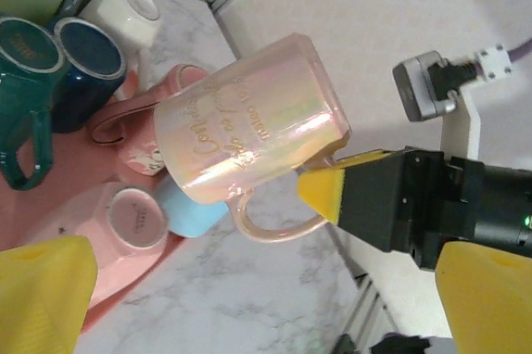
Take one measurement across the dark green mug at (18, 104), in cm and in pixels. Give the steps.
Real size ≈ 13.2 cm
Edge pixels: (18, 18), (18, 189)
Apparent size = 189 - 18 = 171 px
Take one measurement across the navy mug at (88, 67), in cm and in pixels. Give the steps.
Real size ≈ 9.2 cm
Edge pixels: (88, 22), (89, 117)
Apparent size = √((89 - 88)² + (117 - 22)²) = 95 px
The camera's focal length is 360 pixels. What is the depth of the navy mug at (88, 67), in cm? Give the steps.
Depth = focal length · real size / apparent size = 360 · 9.2 / 95 = 34.9 cm
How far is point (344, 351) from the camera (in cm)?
55.4
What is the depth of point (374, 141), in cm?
75.3
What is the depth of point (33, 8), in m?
0.35
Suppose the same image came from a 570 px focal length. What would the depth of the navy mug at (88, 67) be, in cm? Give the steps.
Depth = focal length · real size / apparent size = 570 · 9.2 / 95 = 55.2 cm
